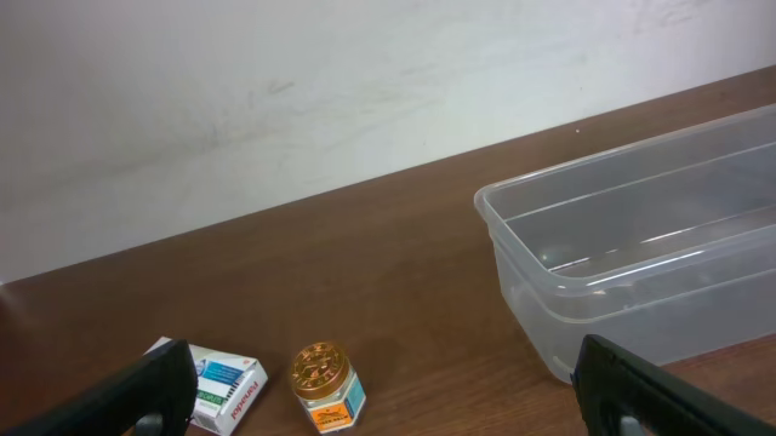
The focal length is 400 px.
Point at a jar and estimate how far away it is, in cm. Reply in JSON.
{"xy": [324, 379], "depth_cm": 25.2}
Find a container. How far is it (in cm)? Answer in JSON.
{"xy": [632, 229], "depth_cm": 34.7}
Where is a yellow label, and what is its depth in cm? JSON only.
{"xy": [332, 417], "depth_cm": 26.3}
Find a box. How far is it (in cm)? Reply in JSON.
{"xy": [230, 373], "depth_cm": 30.2}
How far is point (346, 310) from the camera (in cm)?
38.2
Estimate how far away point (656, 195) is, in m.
0.334
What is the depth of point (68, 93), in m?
0.509
